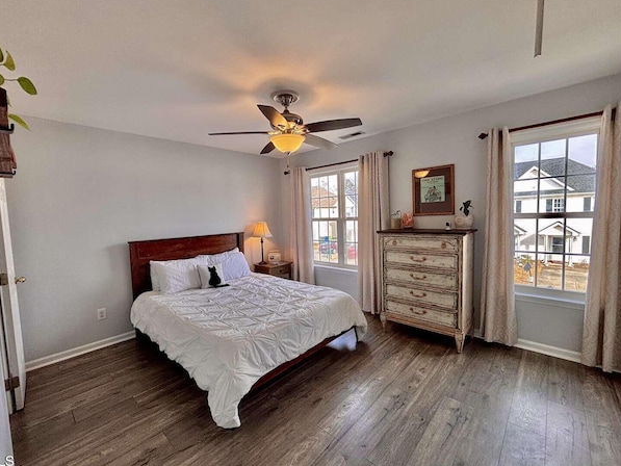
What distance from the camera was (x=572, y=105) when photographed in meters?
2.55

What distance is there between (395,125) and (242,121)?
189 cm

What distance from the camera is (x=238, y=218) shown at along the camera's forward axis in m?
4.52

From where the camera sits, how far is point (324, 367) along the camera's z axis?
8.64ft

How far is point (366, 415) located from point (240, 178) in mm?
3696

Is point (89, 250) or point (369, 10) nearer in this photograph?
point (369, 10)

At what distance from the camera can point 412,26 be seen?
5.42 ft

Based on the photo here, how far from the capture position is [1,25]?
1488mm

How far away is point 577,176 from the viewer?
2652 mm

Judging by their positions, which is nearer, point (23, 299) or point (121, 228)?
point (23, 299)

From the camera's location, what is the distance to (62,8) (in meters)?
1.41

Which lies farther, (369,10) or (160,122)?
(160,122)

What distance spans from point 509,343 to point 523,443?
139 cm

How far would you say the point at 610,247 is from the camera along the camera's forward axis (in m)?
2.35

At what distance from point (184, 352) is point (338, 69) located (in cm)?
251

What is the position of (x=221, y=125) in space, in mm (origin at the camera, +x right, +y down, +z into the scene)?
(-1044, -1251, 3203)

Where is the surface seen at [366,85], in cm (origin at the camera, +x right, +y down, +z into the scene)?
(48, -126, 237)

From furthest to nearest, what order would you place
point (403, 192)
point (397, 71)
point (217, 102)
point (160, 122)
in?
point (403, 192), point (160, 122), point (217, 102), point (397, 71)

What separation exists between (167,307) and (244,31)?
7.94 ft

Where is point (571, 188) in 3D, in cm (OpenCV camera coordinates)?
(251, -43, 269)

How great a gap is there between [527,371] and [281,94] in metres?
3.27

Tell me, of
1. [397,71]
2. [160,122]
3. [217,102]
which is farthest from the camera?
[160,122]

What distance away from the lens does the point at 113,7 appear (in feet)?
4.64
